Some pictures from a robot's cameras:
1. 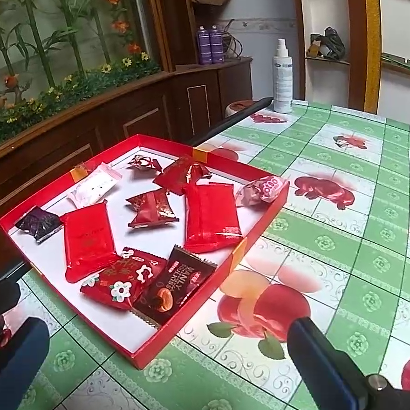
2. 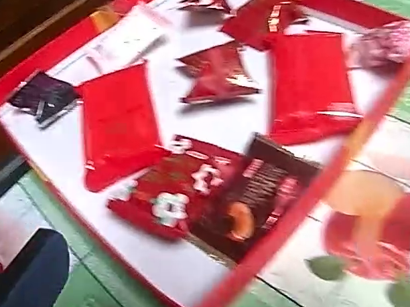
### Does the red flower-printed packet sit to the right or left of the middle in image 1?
left

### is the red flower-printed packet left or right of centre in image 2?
right

